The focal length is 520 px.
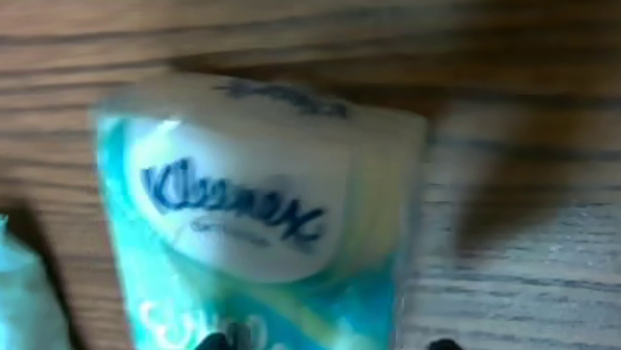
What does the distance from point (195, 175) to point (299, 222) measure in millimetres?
18

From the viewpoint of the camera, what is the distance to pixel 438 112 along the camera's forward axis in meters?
0.091

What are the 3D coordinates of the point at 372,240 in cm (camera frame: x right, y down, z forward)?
(1.0, 1.1, 8.5)

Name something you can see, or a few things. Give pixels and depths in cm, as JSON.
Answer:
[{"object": "pack", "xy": [257, 256], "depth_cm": 8.6}]

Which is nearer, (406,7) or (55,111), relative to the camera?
(406,7)

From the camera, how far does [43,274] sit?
0.143 m

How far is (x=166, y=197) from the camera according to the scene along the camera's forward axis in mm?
88

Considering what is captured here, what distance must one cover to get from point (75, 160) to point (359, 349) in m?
0.080

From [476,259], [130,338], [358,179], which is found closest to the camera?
[358,179]

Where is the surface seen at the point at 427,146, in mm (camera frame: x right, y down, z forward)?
(22, -5, 95)

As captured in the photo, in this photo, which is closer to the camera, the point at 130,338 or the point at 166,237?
the point at 166,237

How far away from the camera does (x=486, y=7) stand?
0.080 metres

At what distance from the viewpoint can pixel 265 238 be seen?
0.084 meters

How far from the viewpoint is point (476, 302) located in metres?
0.108

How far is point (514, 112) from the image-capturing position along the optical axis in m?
0.087

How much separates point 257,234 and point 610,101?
61mm

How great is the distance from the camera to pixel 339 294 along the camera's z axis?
87 mm

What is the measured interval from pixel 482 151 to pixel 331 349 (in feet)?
0.146
